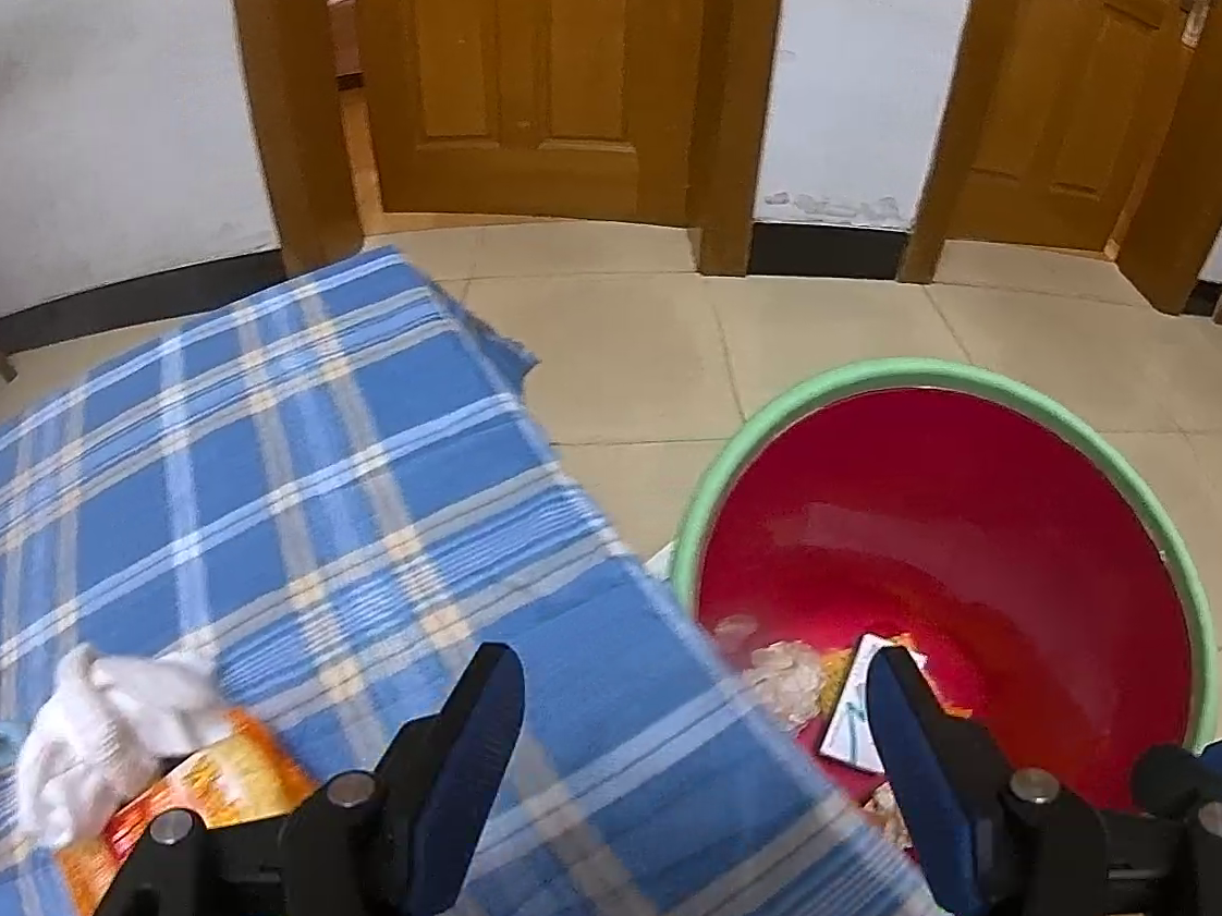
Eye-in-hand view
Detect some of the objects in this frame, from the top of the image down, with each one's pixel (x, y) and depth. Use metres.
orange snack packet: [836, 664]; 0.454 m
crumpled clear plastic: [787, 678]; 0.432 m

